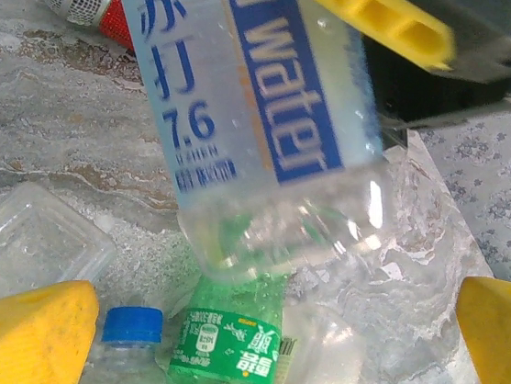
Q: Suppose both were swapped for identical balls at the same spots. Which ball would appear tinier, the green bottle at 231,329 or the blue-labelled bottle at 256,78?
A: The green bottle
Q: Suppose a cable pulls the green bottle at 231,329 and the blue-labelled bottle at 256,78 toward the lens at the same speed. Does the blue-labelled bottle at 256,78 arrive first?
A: Yes
